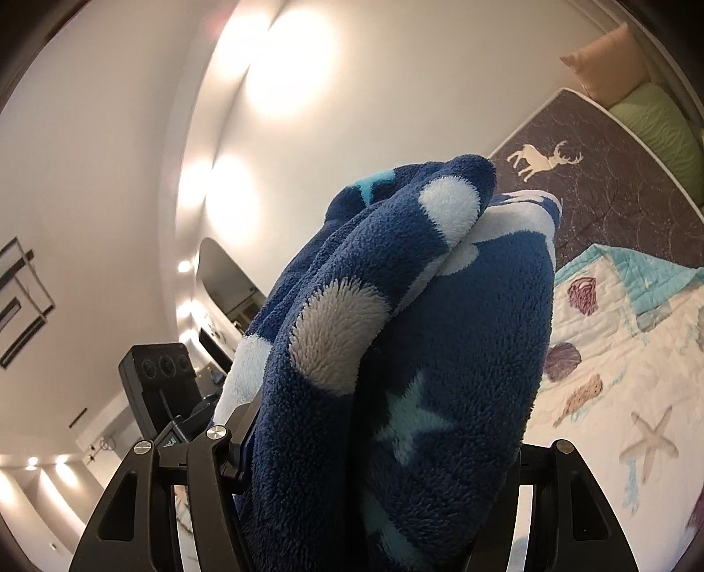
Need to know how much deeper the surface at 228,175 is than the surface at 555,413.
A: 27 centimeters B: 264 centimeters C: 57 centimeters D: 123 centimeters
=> D
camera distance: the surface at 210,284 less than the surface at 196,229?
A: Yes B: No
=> B
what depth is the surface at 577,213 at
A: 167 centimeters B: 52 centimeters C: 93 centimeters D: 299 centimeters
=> B
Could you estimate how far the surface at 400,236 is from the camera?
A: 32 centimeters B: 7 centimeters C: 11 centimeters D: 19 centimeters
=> B
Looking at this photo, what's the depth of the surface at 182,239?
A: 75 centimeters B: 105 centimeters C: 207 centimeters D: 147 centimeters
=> C
